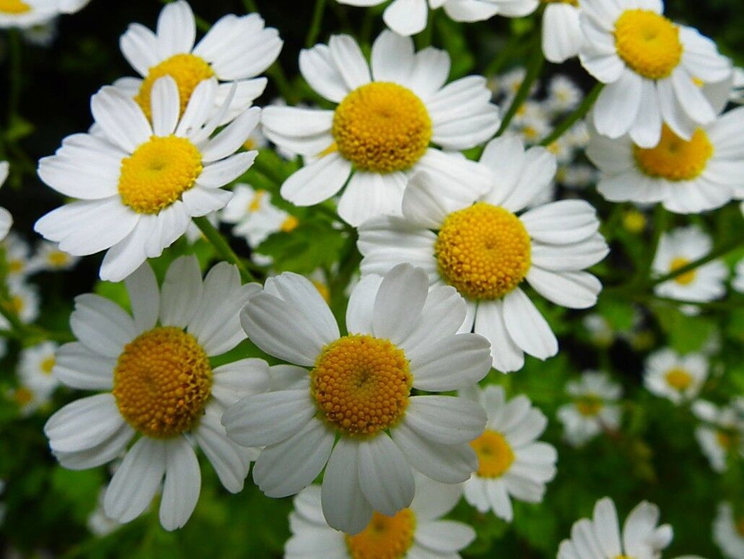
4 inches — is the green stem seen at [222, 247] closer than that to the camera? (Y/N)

Y.

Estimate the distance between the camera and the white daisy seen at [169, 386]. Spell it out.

Three inches.

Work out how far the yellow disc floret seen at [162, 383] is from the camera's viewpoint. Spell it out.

Three inches.

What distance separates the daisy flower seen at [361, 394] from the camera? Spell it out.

Three inches.

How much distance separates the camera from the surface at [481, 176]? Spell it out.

Three inches.

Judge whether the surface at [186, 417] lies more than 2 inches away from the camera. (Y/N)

Y.

